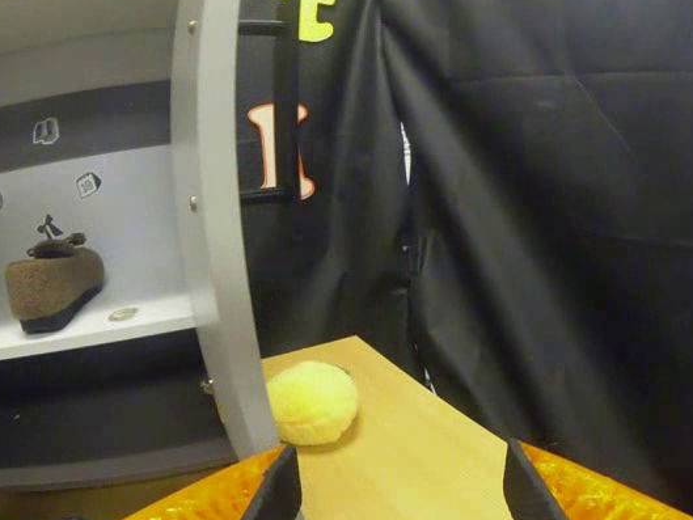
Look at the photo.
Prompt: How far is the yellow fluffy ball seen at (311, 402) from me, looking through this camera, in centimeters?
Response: 58.5 centimeters.

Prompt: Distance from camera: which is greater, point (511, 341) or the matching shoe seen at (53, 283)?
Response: Point (511, 341).

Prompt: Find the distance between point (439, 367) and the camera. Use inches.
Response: 40.8 inches.

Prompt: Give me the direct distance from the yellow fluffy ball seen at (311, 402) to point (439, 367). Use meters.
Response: 0.547 meters.

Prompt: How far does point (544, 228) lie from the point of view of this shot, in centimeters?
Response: 79.5 centimeters.

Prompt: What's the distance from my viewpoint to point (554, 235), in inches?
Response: 30.4 inches.

